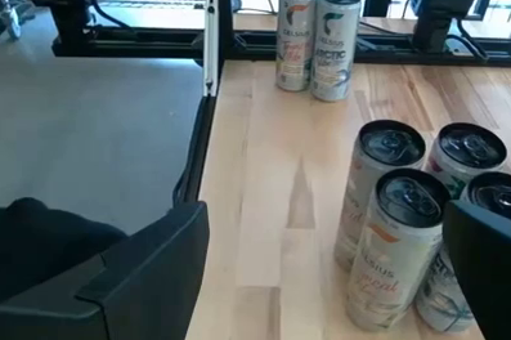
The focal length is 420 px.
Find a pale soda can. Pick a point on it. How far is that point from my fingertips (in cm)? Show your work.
Where the fingertips would meet: pixel (333, 217), depth ≈ 10.9 cm
Pale soda can: pixel (469, 151), depth ≈ 33.0 cm
Ahead = object depth - fingertip depth = 33.0 - 10.9 = 22.1 cm
Right of the fingertips ≈ 12.9 cm
Down from the fingertips ≈ -1.4 cm
Total distance = √(ahead² + right² + down²) = √(22.1² + 12.9² + (-1.4)²) = 25.6 cm
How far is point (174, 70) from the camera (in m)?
2.21
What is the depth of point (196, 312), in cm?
38.1
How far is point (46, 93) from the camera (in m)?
2.02
